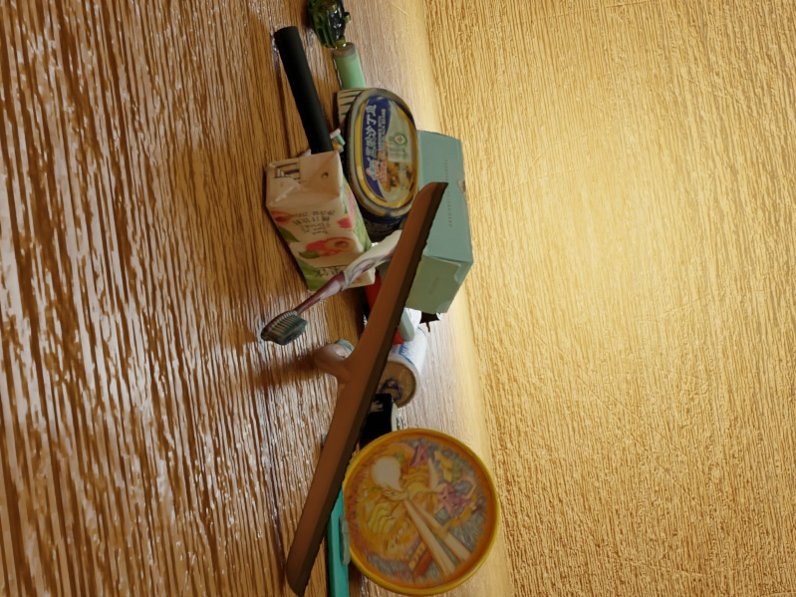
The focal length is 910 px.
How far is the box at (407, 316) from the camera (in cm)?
95.2
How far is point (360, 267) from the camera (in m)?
0.610
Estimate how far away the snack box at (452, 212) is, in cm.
86.7
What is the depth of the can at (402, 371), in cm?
91.6
